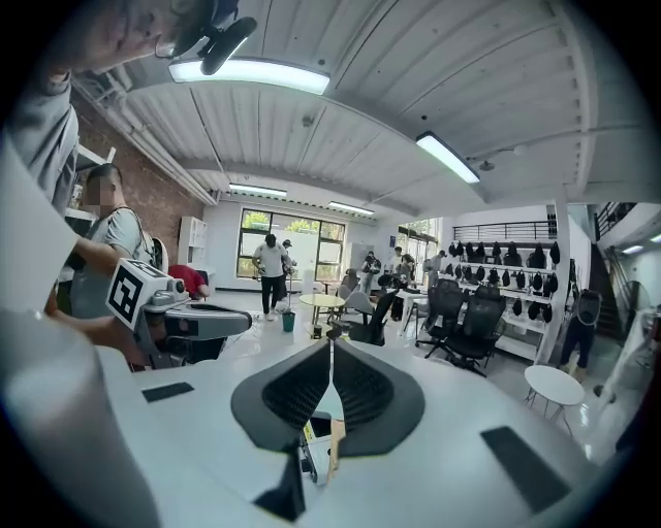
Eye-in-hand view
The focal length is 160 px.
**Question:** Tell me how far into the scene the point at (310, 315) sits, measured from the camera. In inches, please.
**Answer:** Around 131.2in.

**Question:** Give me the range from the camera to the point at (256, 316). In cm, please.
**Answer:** Maybe 284.6cm.

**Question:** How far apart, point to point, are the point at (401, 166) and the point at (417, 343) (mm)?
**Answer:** Roughly 2894mm.

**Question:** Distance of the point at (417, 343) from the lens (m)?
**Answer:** Roughly 2.158m from the viewpoint.

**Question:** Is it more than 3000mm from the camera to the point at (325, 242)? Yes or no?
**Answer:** yes

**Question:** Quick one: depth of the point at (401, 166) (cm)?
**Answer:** Roughly 220.8cm from the viewpoint.

